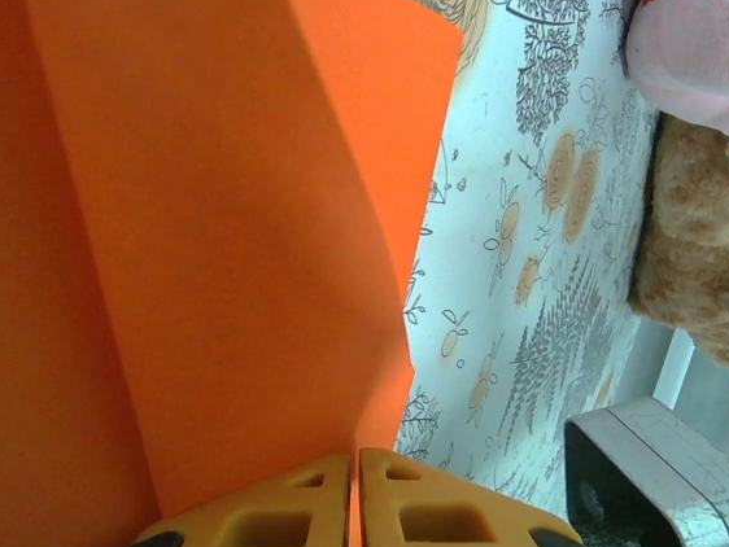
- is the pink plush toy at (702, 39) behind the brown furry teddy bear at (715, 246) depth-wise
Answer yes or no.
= No.
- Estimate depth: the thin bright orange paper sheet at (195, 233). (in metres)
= 0.062
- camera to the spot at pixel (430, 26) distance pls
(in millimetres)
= 89
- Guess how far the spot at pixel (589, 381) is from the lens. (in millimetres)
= 398
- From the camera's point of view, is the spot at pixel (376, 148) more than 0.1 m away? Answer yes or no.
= No.
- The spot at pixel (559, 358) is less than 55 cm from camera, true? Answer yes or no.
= Yes.
